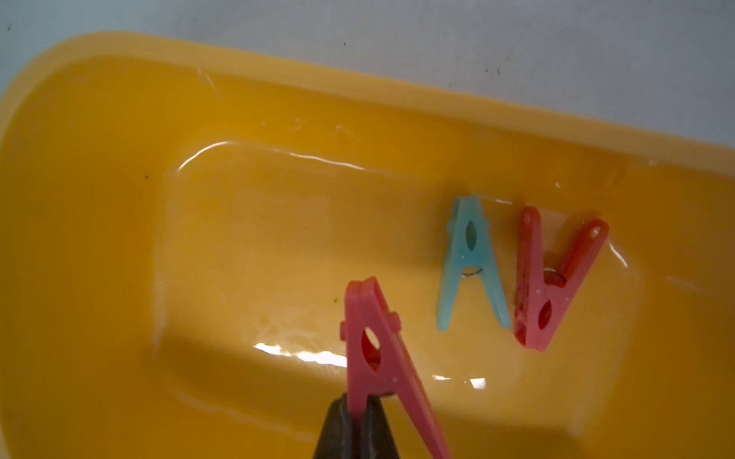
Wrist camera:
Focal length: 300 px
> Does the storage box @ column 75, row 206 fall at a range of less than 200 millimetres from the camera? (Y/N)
Y
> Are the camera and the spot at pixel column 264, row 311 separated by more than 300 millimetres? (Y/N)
N
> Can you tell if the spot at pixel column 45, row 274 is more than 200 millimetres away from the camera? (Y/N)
N
